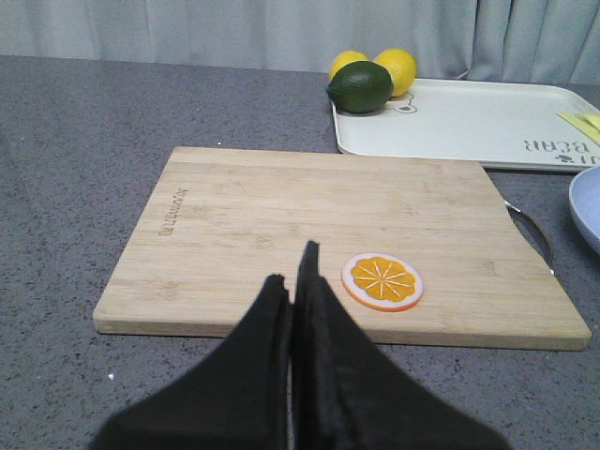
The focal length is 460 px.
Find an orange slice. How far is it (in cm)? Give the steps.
Pixel: (380, 280)
Opposite edges: (342, 272), (422, 292)
Size in pixels = sqrt((422 - 342)**2 + (292 - 272)**2) = 82 px
Real size ~ 5.7 cm
Depth = focal length * real size / size in pixels = 460 * 5.7 / 82 = 32.0 cm
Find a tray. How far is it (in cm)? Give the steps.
Pixel: (502, 126)
Opposite edges: (334, 116), (577, 129)
Size in pixels = sqrt((577 - 334)**2 + (129 - 116)**2) = 243 px
Real size ~ 32.2 cm
Depth = focal length * real size / size in pixels = 460 * 32.2 / 243 = 61.0 cm
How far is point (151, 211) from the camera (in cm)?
39.2
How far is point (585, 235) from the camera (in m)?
0.393
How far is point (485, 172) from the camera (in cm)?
51.5
